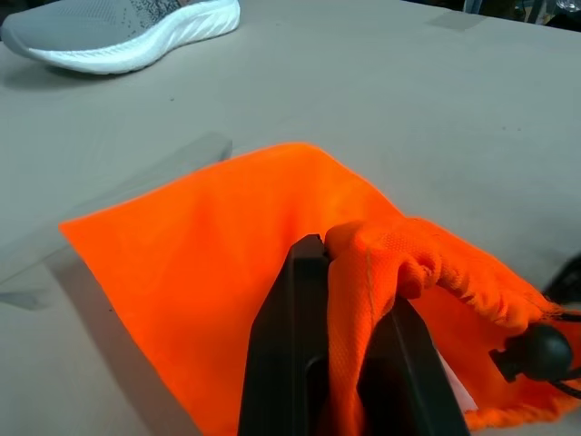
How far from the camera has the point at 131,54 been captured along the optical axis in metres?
0.346

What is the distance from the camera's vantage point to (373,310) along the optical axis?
0.194ft

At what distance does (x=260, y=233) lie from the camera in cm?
12.9

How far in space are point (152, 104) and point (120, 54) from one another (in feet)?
0.259

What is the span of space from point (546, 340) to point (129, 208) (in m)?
0.153

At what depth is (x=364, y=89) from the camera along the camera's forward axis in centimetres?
33.8

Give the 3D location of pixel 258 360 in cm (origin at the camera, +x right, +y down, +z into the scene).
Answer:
(-0.5, 2.3, 5.7)

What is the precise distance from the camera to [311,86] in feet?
1.114

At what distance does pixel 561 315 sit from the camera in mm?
90

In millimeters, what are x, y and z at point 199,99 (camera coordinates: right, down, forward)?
(-81, -106, 317)

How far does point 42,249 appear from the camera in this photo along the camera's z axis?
186mm

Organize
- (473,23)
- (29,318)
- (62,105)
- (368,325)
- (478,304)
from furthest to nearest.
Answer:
1. (473,23)
2. (62,105)
3. (29,318)
4. (478,304)
5. (368,325)

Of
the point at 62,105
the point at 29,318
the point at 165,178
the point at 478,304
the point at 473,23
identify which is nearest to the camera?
the point at 478,304

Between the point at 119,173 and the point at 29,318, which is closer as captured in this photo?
the point at 29,318

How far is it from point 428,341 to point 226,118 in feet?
0.872

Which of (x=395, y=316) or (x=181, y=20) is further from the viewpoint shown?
(x=181, y=20)

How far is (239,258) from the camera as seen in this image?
125 millimetres

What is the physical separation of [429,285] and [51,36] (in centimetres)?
37.8

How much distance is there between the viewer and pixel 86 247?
0.499 feet

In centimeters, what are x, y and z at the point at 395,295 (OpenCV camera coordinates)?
(1.9, 1.4, 6.6)

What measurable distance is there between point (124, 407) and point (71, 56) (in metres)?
0.317

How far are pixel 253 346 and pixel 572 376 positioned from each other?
8.1cm

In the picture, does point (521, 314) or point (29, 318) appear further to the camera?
point (29, 318)
